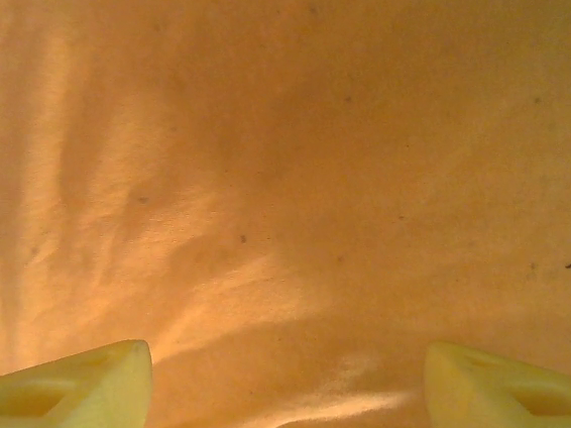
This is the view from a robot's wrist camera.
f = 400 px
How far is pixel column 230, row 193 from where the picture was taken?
13 cm
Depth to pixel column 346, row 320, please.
14 cm
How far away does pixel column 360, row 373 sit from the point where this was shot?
14 cm
